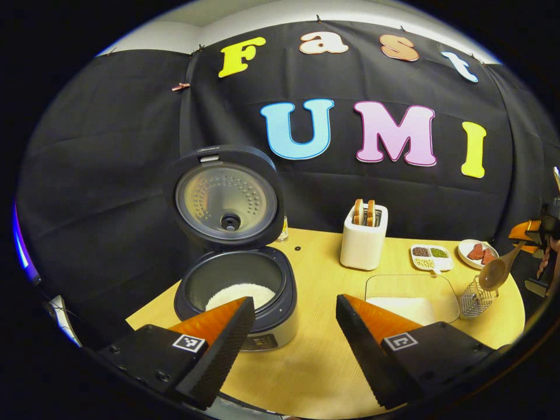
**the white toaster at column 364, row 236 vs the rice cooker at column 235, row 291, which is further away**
white toaster

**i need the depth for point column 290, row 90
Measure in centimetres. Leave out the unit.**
68.2

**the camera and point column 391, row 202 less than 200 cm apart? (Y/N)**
Y.

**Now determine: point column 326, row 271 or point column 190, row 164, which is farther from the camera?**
point column 326, row 271

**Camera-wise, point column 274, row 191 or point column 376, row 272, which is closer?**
point column 274, row 191

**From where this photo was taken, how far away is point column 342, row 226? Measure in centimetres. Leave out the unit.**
79.9

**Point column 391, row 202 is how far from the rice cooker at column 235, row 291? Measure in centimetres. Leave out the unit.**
69.3

